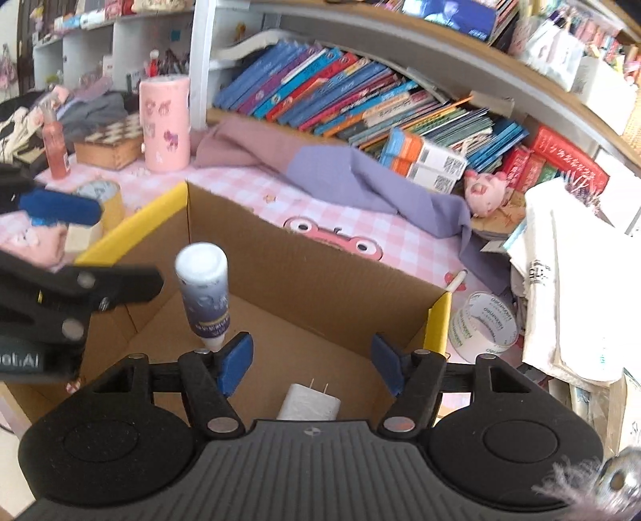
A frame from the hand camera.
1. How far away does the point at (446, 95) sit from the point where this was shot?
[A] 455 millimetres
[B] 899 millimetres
[A]
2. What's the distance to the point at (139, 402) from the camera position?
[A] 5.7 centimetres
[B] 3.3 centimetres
[A]
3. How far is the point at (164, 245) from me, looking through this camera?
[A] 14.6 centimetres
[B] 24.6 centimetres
[B]
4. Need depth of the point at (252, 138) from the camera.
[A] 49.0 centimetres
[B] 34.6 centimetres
[A]
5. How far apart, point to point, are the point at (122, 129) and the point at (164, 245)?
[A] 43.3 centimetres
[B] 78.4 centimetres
[A]
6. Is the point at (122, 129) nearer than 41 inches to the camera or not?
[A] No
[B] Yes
[B]
